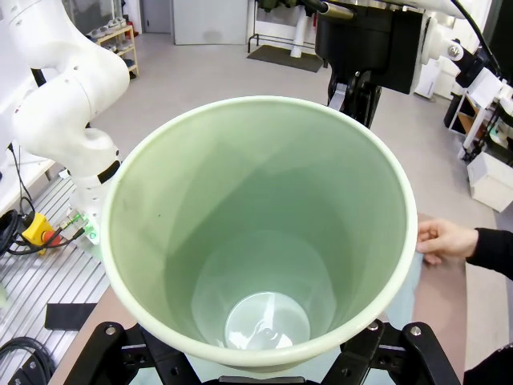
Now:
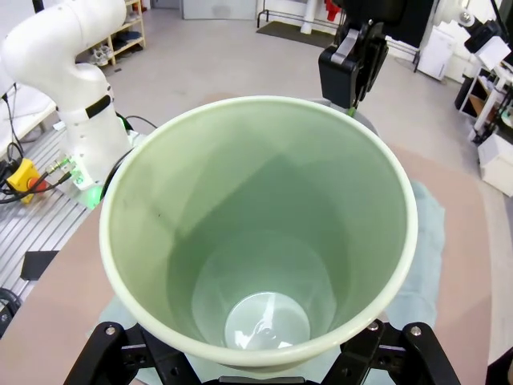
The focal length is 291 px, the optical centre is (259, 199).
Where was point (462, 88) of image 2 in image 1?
[450, 106]
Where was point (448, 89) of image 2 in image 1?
[437, 106]
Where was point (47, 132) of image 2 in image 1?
[53, 180]
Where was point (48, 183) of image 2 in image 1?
[62, 237]
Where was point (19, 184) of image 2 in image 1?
[34, 238]
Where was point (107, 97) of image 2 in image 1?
[117, 162]
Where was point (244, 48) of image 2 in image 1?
[235, 75]
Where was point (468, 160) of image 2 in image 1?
[458, 178]
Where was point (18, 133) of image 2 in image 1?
[26, 182]
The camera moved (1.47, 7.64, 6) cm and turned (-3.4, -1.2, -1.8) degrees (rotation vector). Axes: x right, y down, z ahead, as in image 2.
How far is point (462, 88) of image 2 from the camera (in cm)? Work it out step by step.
In image 1: (450, 106)
Lens distortion: too large to triangulate
Depth ≈ 227.7 cm
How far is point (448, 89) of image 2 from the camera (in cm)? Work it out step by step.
In image 1: (437, 106)
Lens distortion: too large to triangulate
Depth ≈ 266.9 cm
